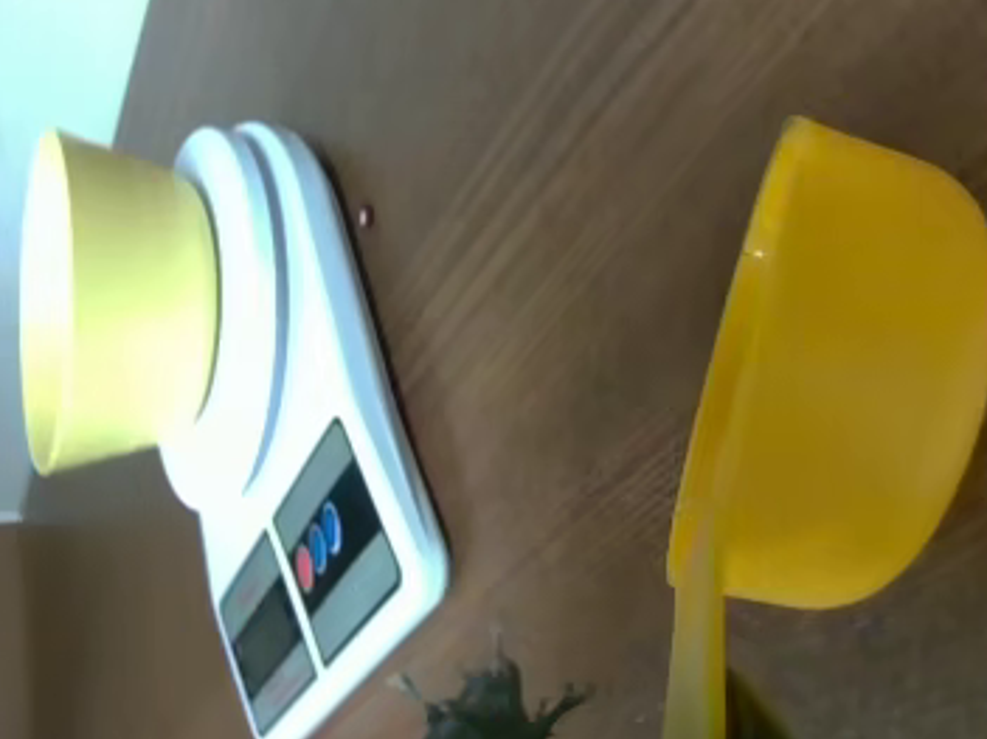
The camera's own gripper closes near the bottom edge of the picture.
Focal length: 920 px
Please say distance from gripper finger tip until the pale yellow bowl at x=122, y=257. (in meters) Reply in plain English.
Straight-line range from the fingertips to the pale yellow bowl at x=122, y=257: 0.251 meters.
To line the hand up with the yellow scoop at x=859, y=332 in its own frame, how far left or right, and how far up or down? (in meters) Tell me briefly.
It's 0.030 meters to the right and 0.028 meters up.
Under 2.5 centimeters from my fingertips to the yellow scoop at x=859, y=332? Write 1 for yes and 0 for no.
0
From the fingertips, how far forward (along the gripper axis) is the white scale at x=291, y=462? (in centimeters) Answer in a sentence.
Counting only the direction the gripper points, the white scale at x=291, y=462 is ahead of the jaw tips by 18.5 centimeters.
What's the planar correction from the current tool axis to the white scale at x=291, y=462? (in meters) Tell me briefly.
You'd move 0.107 meters to the left and 0.079 meters down.
